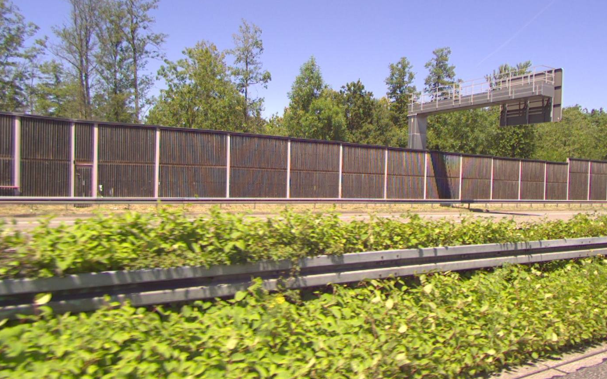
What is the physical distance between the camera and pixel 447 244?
221 inches

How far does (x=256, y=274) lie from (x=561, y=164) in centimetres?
4732

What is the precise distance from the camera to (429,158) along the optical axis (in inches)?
1327

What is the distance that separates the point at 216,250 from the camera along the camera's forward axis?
149 inches

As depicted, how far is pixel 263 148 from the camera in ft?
86.6

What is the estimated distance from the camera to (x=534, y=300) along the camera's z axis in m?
4.82

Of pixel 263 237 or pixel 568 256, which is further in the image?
pixel 568 256

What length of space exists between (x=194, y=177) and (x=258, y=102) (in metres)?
7.56

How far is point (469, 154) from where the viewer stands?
36107 mm

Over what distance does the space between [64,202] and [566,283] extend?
2142 centimetres

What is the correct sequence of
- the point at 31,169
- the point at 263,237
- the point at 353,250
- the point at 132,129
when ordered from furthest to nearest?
the point at 132,129 > the point at 31,169 > the point at 353,250 > the point at 263,237

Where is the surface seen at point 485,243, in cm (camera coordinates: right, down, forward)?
(234, 67, 561)

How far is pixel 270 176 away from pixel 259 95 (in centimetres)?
630

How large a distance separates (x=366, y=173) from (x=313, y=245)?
86.9 feet

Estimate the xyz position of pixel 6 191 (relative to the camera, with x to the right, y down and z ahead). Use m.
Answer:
(-13.26, 0.10, 19.27)

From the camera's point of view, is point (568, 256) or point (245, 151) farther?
point (245, 151)

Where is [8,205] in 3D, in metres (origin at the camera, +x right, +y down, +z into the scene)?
(-12.89, 0.65, 18.86)

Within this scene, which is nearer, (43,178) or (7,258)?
(7,258)

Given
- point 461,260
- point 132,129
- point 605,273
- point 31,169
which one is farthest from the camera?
point 132,129

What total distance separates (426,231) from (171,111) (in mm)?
37390

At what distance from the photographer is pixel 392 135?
53778 mm

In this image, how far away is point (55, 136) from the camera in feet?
67.4

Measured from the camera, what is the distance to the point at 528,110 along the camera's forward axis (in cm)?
2727
